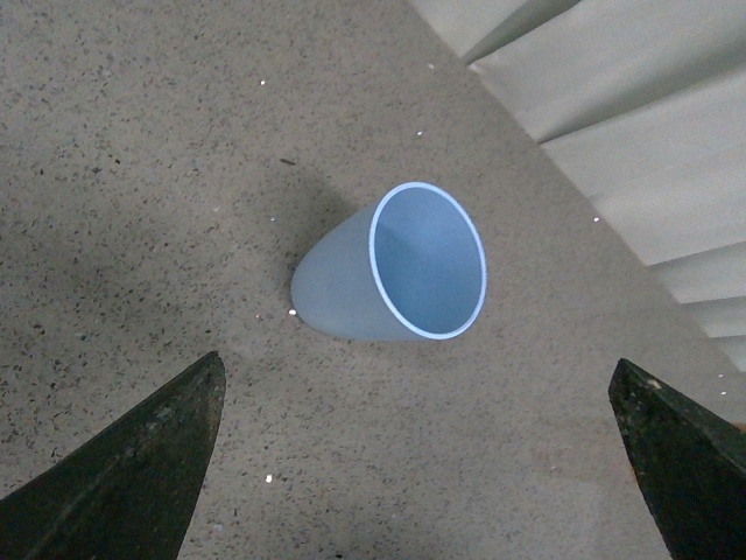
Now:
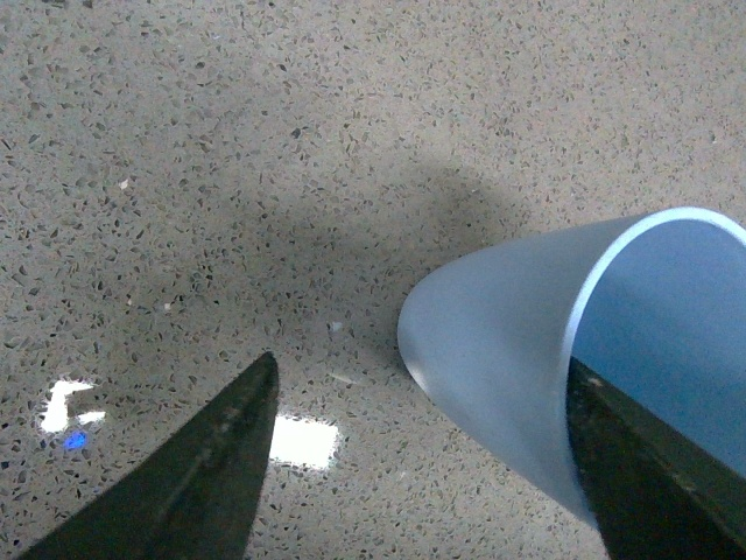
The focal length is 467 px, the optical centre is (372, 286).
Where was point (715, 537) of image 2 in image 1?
on the gripper
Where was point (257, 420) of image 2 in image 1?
on the gripper
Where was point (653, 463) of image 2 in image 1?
on the gripper
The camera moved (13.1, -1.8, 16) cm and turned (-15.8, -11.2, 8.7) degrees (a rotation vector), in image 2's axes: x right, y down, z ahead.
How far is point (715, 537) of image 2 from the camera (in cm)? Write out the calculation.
Match in image 1: it moves with the camera, so can't triangulate
Estimated depth ≈ 6.2 cm
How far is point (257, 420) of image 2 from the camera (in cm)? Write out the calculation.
Match in image 1: it moves with the camera, so can't triangulate
Estimated depth ≈ 8.9 cm
